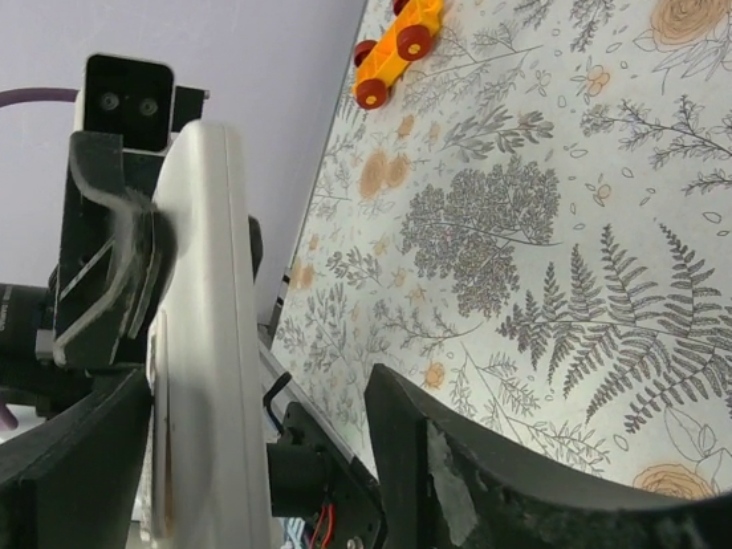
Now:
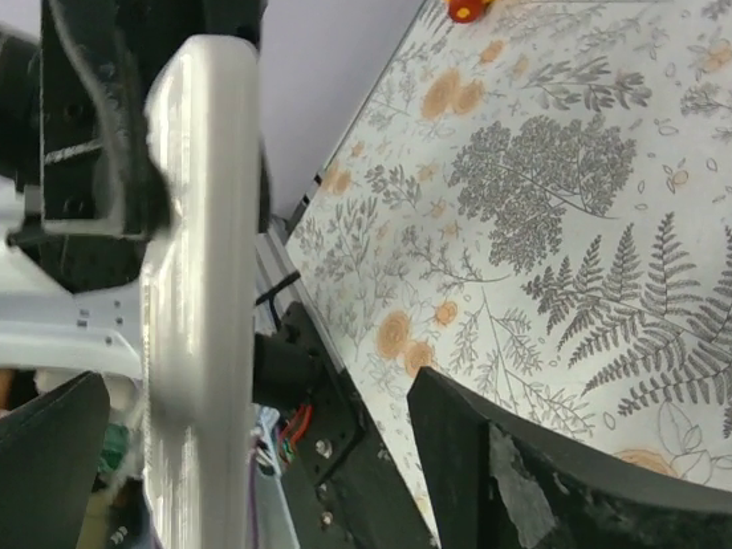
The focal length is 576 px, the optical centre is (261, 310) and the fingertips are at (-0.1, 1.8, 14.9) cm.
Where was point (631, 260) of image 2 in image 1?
[587, 278]
